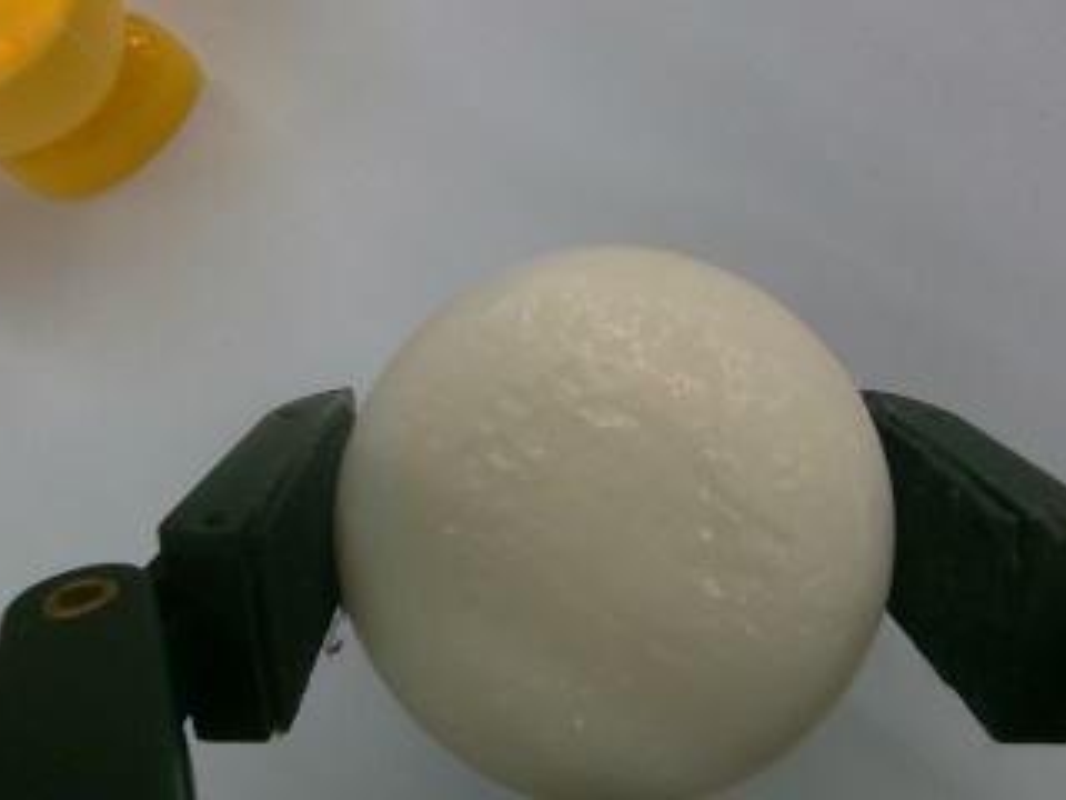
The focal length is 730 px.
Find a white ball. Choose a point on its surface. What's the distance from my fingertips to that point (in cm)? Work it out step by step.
Where the fingertips would meet: at (602, 441), depth ≈ 11.2 cm
White ball: at (617, 515), depth ≈ 7.3 cm
Forward = object depth - fingertip depth = 7.3 - 11.2 = -3.9 cm
Right of the fingertips ≈ -0.1 cm
Down from the fingertips ≈ 0.5 cm
Straight-line distance = √(forward² + right² + down²) = √((-3.9)² + (-0.1)² + 0.5²) = 3.9 cm
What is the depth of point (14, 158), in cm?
16.0
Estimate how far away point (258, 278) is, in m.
0.165
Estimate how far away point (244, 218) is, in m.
0.168
